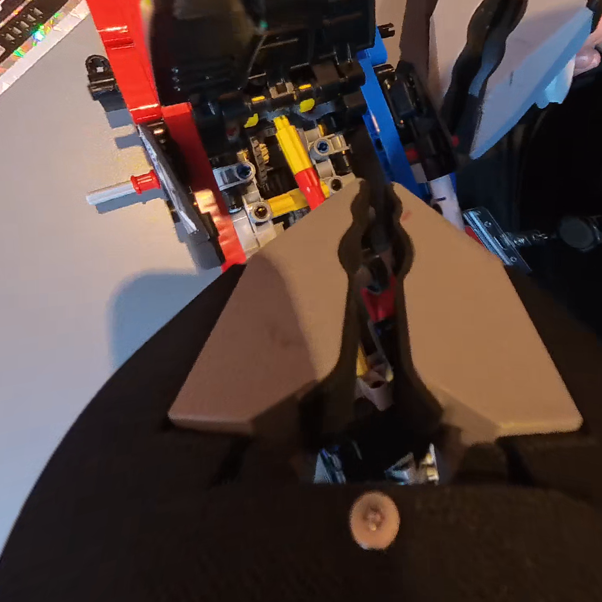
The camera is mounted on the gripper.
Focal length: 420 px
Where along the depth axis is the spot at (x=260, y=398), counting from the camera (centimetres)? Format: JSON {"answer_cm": 7.4}
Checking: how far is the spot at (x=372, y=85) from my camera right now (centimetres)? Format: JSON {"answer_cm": 14.0}
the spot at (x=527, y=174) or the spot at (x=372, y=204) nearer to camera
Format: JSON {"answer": "spot at (x=372, y=204)"}
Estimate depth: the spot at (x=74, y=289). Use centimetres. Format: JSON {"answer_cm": 17.7}
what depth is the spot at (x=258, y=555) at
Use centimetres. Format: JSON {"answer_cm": 5.4}
